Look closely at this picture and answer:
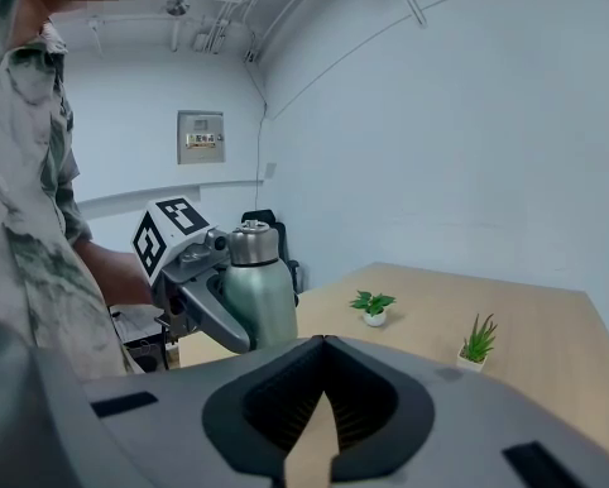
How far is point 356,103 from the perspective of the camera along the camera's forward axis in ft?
3.438

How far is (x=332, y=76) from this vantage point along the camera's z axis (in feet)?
3.767

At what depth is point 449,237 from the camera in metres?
0.764

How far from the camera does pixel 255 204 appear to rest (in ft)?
7.073

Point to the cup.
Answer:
[257, 296]

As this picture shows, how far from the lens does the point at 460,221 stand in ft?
2.322

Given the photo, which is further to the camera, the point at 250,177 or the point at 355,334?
the point at 250,177

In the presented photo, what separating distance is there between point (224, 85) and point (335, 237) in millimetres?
2097

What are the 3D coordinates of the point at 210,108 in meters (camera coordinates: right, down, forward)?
(-1.032, -1.446, 1.718)

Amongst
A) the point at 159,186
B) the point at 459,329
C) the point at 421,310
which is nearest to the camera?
the point at 459,329

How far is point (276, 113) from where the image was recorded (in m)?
1.844

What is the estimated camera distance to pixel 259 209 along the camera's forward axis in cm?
217.1

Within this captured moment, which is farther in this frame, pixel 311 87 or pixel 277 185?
pixel 277 185

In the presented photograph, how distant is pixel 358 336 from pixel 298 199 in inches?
58.07

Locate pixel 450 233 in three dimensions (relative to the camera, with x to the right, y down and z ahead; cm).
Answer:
(68.7, -5.4, 75.5)

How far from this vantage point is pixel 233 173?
1.965 meters

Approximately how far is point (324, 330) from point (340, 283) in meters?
0.346

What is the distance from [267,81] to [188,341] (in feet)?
8.649
